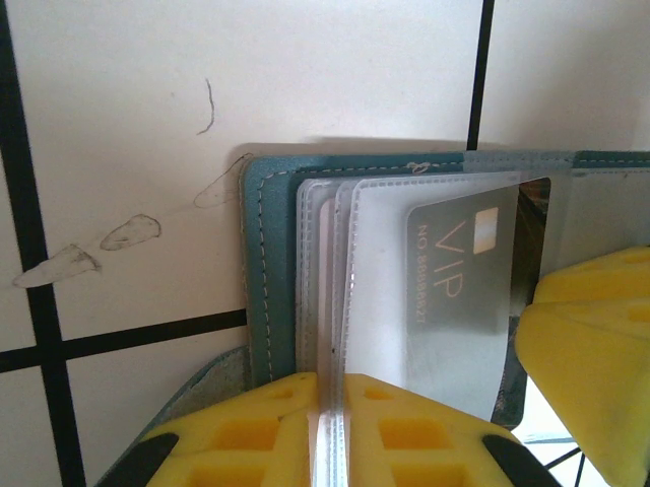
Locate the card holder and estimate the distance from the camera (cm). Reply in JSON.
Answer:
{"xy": [269, 263], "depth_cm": 8.2}

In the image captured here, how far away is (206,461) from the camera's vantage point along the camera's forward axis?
5.7 centimetres

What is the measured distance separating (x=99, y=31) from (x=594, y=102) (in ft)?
0.46

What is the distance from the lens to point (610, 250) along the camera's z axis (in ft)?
0.42

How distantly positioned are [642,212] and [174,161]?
143mm

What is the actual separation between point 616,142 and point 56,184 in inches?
6.55

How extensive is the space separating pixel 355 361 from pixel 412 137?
0.06m

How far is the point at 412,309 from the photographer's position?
97 mm

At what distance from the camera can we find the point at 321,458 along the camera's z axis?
9.9cm

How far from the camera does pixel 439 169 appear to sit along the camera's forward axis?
0.10 m

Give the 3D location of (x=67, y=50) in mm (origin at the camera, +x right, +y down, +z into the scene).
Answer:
(-40, -31, 62)

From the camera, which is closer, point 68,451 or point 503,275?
point 68,451

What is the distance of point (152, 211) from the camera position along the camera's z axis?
7.4 cm

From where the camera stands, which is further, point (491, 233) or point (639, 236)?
point (639, 236)

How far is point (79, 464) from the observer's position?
79mm

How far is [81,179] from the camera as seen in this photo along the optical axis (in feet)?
0.22

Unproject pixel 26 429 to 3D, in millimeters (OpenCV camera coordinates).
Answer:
(-55, 34, 73)

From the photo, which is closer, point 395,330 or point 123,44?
point 123,44
